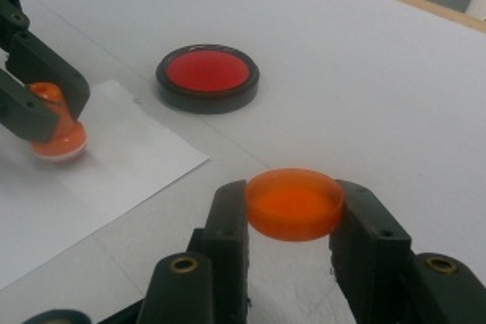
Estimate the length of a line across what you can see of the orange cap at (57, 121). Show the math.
True size ≈ 3.6 cm
Edges: (56, 87), (60, 161)
Size in pixels = √((60 - 56)² + (161 - 87)²) = 74 px
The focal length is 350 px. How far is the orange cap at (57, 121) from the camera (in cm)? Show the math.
Distance = focal length · true size / size in pixels = 350 · 3.6 / 74 = 17.0 cm
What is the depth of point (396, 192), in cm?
18.6
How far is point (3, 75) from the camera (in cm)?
14.5
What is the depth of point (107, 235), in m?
0.155
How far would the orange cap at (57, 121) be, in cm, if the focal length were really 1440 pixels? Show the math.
Distance = focal length · true size / size in pixels = 1440 · 3.6 / 74 = 70.1 cm
